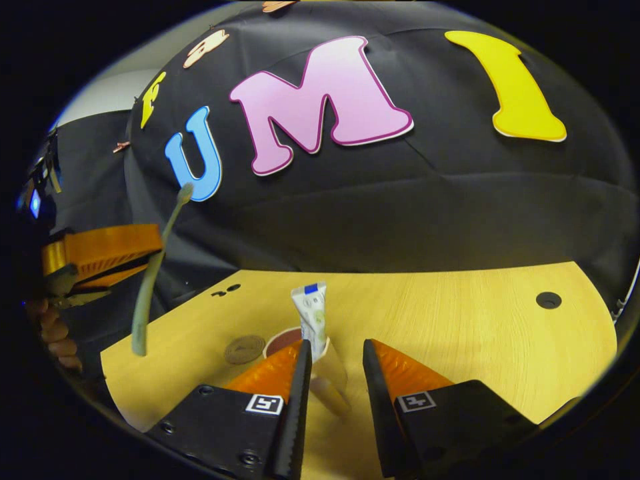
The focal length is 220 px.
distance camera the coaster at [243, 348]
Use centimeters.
33.4 centimeters

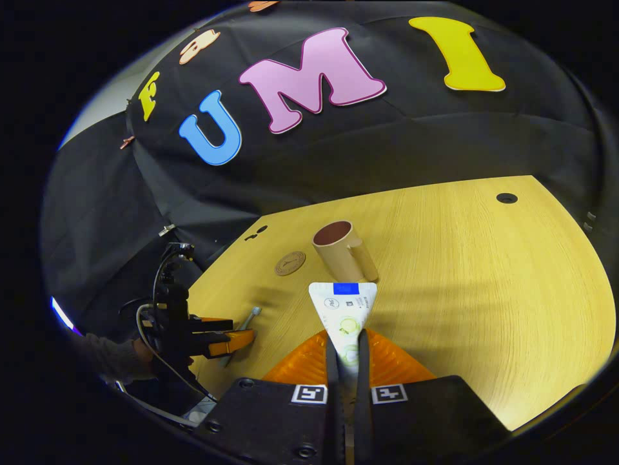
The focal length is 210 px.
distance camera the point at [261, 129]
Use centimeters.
56.1 centimeters

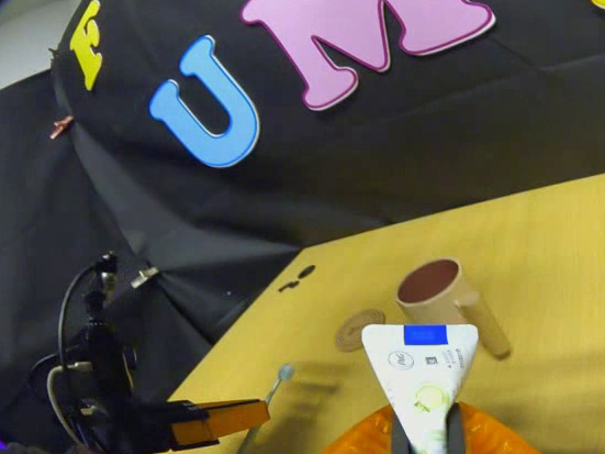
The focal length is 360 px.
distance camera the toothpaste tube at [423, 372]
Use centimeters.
11.7 centimeters

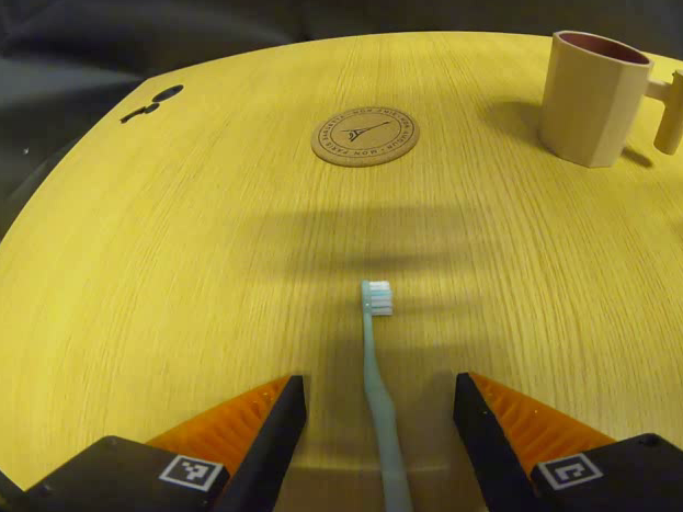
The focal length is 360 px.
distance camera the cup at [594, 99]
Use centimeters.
16.3 centimeters

